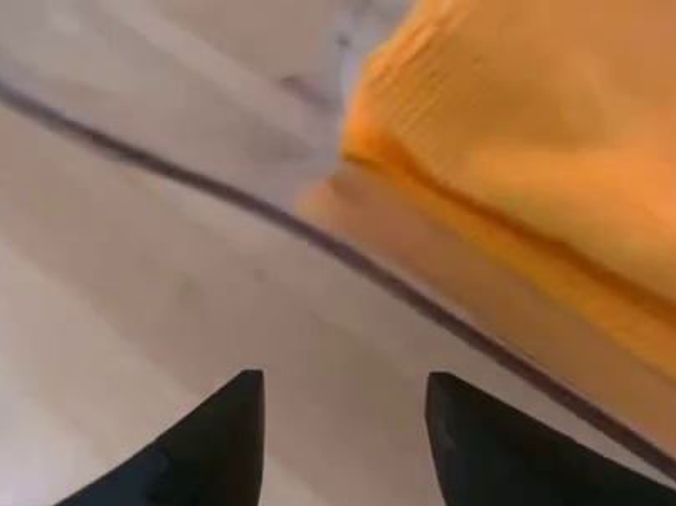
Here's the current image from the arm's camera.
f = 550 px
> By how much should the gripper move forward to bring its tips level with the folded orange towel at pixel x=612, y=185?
The folded orange towel at pixel x=612, y=185: 1.2 in.
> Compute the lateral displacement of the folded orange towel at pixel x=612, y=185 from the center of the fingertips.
About 2.3 in right, I think.
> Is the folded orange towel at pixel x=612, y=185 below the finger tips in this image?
No.
